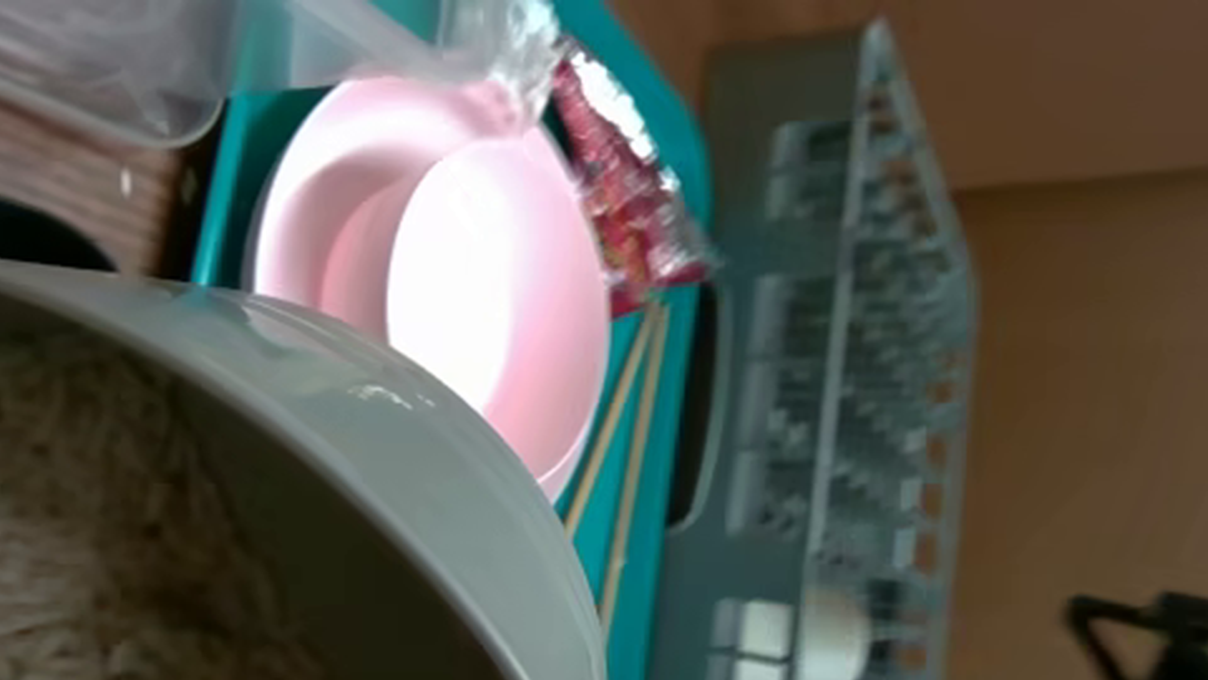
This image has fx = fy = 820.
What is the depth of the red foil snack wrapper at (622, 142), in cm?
37.7
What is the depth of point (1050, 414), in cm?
99.7
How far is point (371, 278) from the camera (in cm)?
24.2
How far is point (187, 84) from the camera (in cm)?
21.8
